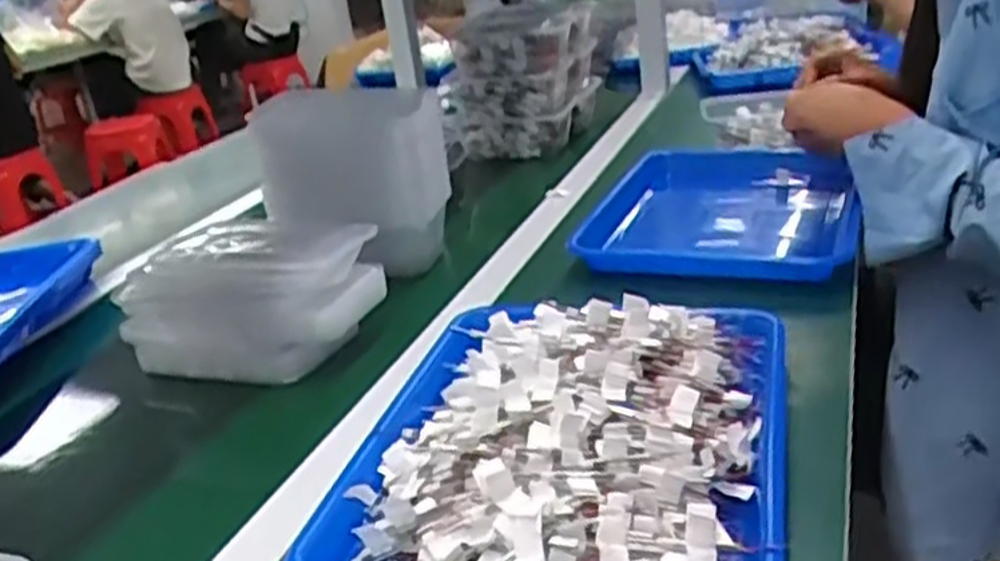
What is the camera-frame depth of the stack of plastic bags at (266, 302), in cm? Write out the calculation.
Edge pixels: (115, 293), (376, 305)
Physical size across the view ≈ 22.4 cm
Apparent size = √((376 - 115)² + (305 - 293)²) = 261 px
Focal length ≈ 940 px
Depth = focal length × physical size / apparent size = 940 × 22.4 / 261 = 80.7 cm
